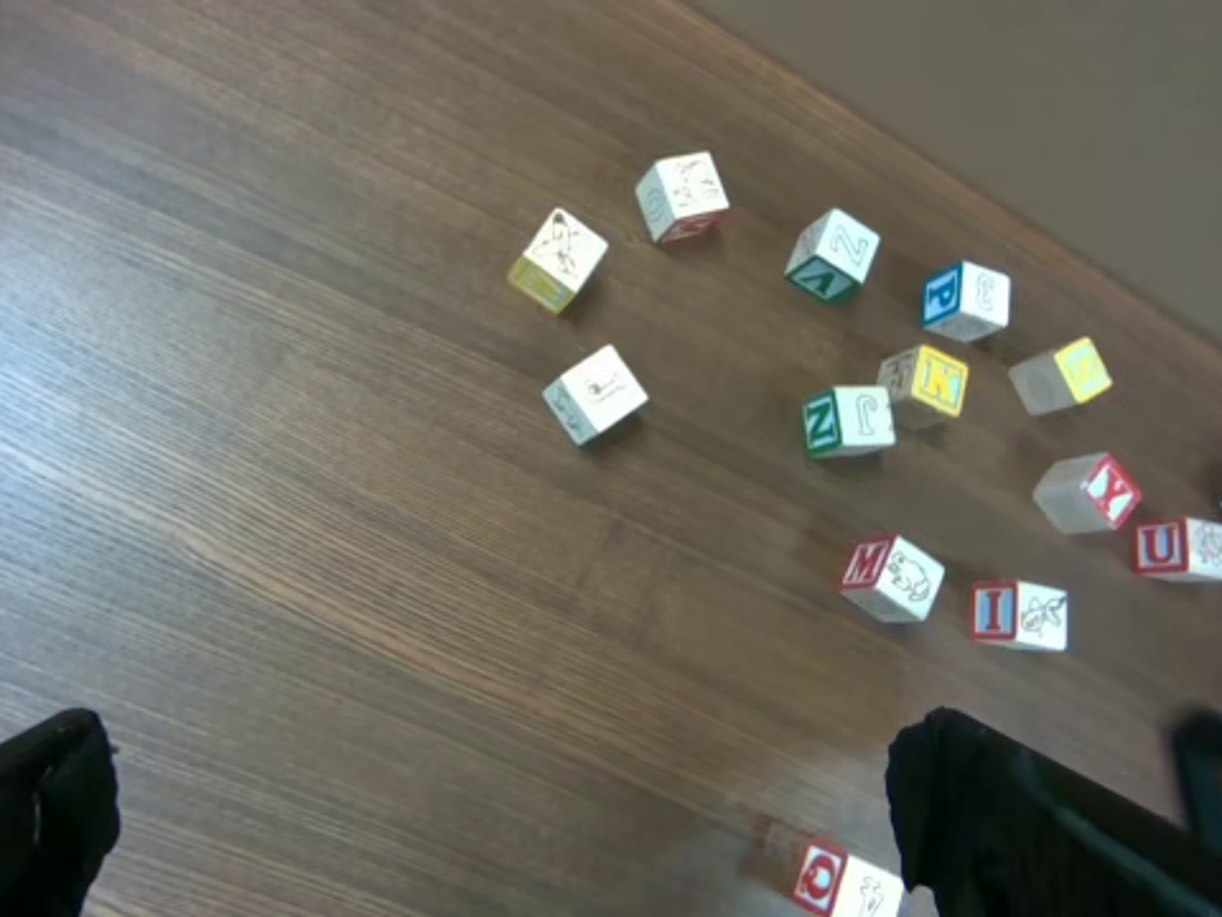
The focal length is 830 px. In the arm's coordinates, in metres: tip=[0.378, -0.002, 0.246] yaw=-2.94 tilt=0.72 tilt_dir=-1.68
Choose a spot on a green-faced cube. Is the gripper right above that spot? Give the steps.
Green-faced cube: pixel (849, 411)
Spot straight below the gripper: (352, 676)
Gap right in the picture ≈ 0.223 m
Gap up in the picture ≈ 0.122 m
Picture right, in the arm's axes = (cos(yaw), sin(yaw)) = (cos(-2.94), sin(-2.94)) = (-0.980, -0.200)
Picture up, in the arm's axes = (-sin(yaw), cos(yaw)) = (0.200, -0.980)
Move = gap right × picture right + gap up × picture up = 0.223 × (-0.980, -0.200) + 0.122 × (0.200, -0.980) = (-0.194, -0.164) m
Target = tip + move = (0.378, -0.002) + (-0.194, -0.164) = (0.184, -0.166) m
Length of the move = √((-0.194)² + (-0.164)²) = 0.254 m
Lined up (within 0.02 m)? 0.254 ≥ 0.02, so no
